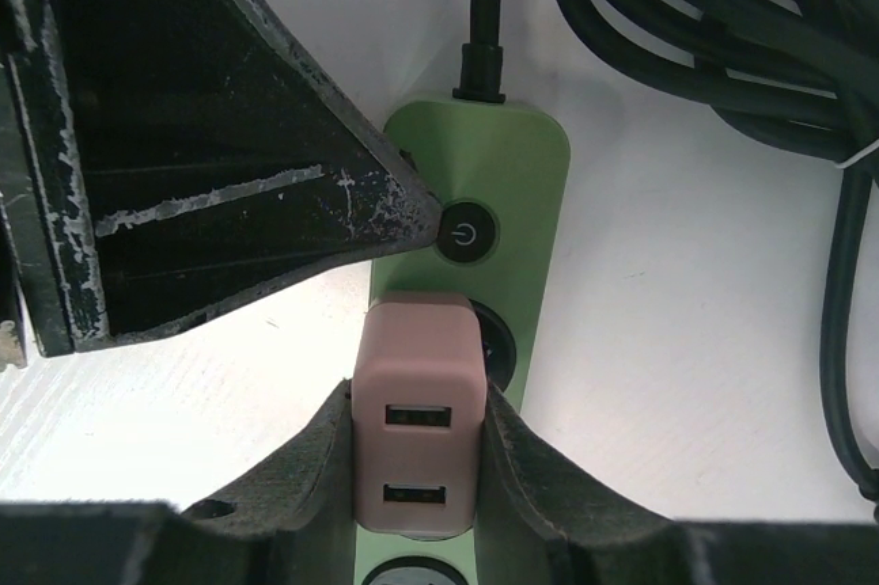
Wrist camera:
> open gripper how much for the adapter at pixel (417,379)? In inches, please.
1.0 inches
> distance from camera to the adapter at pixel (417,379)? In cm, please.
11.4 centimetres
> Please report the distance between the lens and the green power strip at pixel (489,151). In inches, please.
5.1 inches
